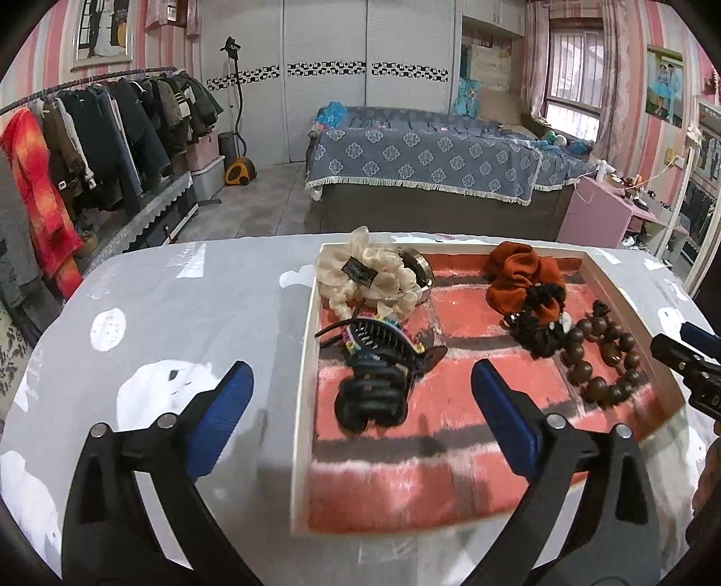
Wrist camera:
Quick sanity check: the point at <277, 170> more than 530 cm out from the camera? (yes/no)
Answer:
No
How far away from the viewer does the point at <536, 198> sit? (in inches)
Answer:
~56.9 in
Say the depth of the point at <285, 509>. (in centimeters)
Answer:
~11.8 cm
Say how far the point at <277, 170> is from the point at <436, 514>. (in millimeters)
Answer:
~3346 mm
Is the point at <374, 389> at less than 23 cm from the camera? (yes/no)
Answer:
Yes
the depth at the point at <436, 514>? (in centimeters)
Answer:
~11.5 cm
